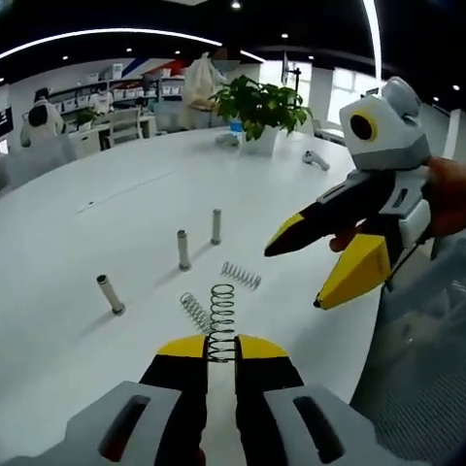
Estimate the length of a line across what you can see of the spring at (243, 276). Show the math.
Physical span ~ 5.5 cm
Edge pixels: (222, 266), (259, 284)
Span in the image = sqrt((259 - 222)**2 + (284 - 266)**2) = 41 px
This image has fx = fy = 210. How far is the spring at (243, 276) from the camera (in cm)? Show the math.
Distance = focal length * physical span / span in the image = 210 * 5.5 / 41 = 28.2 cm
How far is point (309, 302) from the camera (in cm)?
23.7
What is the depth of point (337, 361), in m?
0.17
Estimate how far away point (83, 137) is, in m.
1.96
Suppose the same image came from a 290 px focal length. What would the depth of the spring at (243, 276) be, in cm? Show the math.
Distance = focal length * physical span / span in the image = 290 * 5.5 / 41 = 38.9 cm
